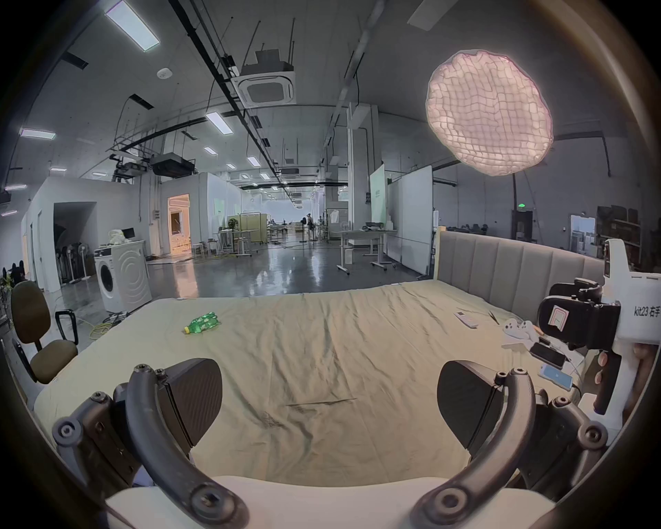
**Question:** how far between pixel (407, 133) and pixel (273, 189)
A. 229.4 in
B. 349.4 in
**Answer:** A

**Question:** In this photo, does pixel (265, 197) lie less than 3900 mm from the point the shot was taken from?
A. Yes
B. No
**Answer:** B

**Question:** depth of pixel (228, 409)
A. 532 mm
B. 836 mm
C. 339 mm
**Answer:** C

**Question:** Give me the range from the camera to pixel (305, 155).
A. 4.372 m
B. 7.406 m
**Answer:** B

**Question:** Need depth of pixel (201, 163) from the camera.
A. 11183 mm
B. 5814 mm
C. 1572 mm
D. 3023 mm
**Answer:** B

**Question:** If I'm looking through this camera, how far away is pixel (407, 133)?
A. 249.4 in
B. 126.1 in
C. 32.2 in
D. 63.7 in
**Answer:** A

